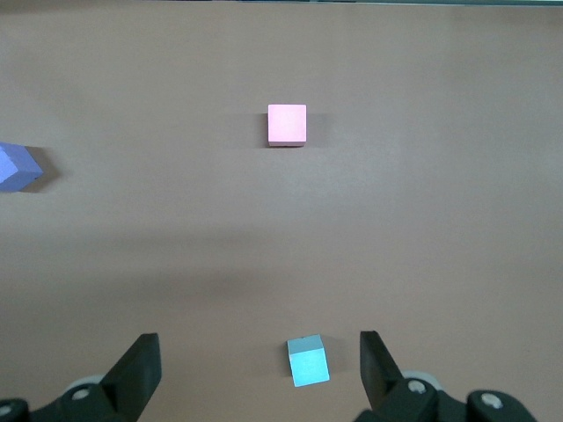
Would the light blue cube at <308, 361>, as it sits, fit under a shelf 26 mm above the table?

No

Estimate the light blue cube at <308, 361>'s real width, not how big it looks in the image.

About 62 mm

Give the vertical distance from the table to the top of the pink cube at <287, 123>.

About 56 mm

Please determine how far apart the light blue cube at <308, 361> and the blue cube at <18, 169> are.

About 575 mm

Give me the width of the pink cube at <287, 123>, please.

About 60 mm

